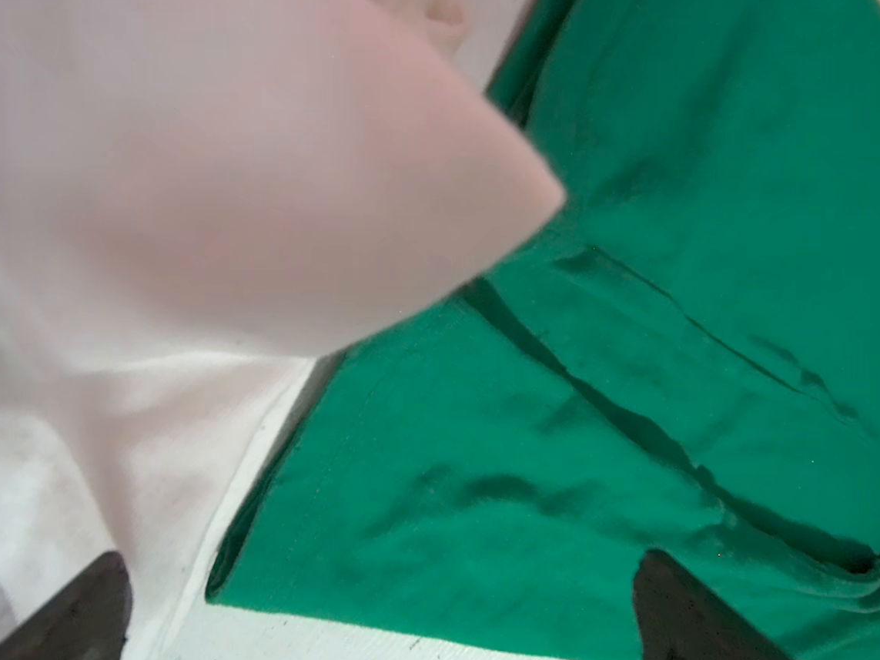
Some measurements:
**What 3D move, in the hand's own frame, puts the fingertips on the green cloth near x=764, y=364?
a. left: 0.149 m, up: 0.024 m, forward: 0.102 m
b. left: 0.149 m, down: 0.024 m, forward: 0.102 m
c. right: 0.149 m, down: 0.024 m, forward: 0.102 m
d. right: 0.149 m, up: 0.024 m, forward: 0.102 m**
c. right: 0.149 m, down: 0.024 m, forward: 0.102 m

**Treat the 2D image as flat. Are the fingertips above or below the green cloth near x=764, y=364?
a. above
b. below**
b. below

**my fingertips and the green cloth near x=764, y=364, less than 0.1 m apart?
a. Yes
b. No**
b. No

